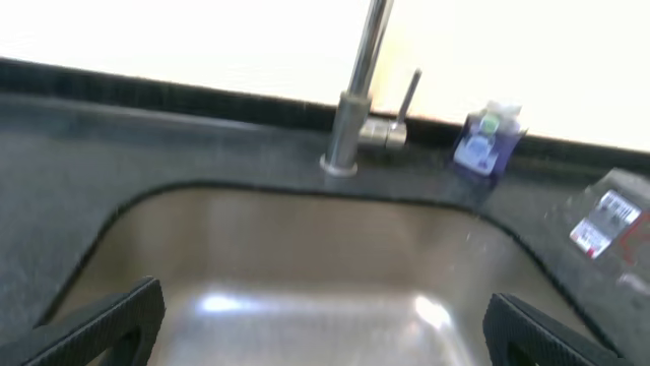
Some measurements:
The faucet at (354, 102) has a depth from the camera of 14.5 in.
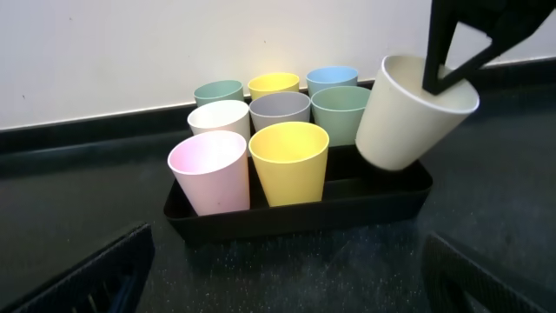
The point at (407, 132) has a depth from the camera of 8.1 in.
